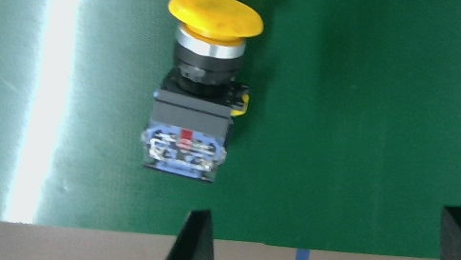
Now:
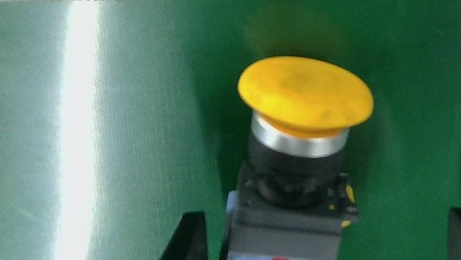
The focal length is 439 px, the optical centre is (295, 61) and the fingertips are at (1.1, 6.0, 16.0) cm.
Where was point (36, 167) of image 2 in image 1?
[22, 50]
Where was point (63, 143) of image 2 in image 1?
[44, 35]
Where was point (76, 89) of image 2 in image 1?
out of view
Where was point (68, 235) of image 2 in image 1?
[41, 106]
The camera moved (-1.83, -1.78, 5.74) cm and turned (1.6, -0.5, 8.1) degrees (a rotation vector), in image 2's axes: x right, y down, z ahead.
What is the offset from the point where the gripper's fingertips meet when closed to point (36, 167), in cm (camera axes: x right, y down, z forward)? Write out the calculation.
Match in image 1: (22, 50)
Lens distortion: small
With the camera's turn undone = (22, 50) rotated by (-1.6, 0.5, -8.1) degrees = (29, 100)
Shift in y = 100 − 167 = -67 px
Pixels from centre = 100 − 61 = 39 px
Depth = (focal length × move down − pixels from centre × move ahead) ÷ shift = (439 × (-1.78) − 39 × 5.74) ÷ (-67) = (-781.42 − 223.86) ÷ (-67) = -1005.28 ÷ (-67) = 15.0 cm
Right of the camera = (x − centre x) × depth ÷ focal length = (36 − 295) × 15.0 ÷ 439 = -8.8 cm
Down from the camera = (y − centre y) × depth ÷ focal length = (167 − 61) × 15.0 ÷ 439 = 3.6 cm
Offset = (right, down, depth) − fingertips = (-8.8, 3.6, 15.0) − (1.1, 6.0, 16.0) = (-9.9, -2.4, -1.0) cm
Between the fingers? no
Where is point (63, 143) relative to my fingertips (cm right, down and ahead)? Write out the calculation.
Match in image 1: (44, 35)
Lens distortion: small
With the camera's turn undone = (44, 35) rotated by (-1.6, 0.5, -8.1) degrees = (49, 82)
Shift in y = 82 − 143 = -61 px
Pixels from centre = 82 − 61 = 21 px
Depth = (focal length × move down − pixels from centre × move ahead) ÷ shift = (439 × (-1.78) − 21 × 5.74) ÷ (-61) = (-781.42 − 120.54) ÷ (-61) = -901.96 ÷ (-61) = 14.8 cm
Right of the camera = (x − centre x) × depth ÷ focal length = (63 − 295) × 14.8 ÷ 439 = -7.8 cm
Down from the camera = (y − centre y) × depth ÷ focal length = (143 − 61) × 14.8 ÷ 439 = 2.8 cm
Offset = (right, down, depth) − fingertips = (-7.8, 2.8, 14.8) − (1.1, 6.0, 16.0) = (-8.9, -3.2, -1.2) cm
Between the fingers? no
